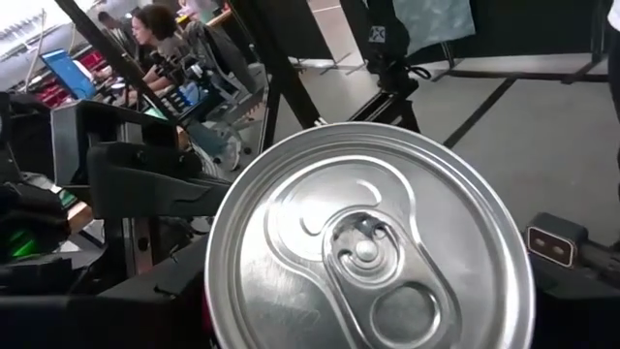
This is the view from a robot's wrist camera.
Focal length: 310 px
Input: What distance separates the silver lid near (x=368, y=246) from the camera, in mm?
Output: 66mm
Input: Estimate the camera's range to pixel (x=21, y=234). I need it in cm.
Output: 18.8cm
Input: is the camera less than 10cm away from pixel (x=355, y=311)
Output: yes
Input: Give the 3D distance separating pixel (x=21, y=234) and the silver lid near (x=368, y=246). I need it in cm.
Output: 22.5cm
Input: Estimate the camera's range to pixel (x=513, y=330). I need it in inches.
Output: 2.4in
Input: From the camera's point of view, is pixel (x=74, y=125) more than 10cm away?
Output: yes
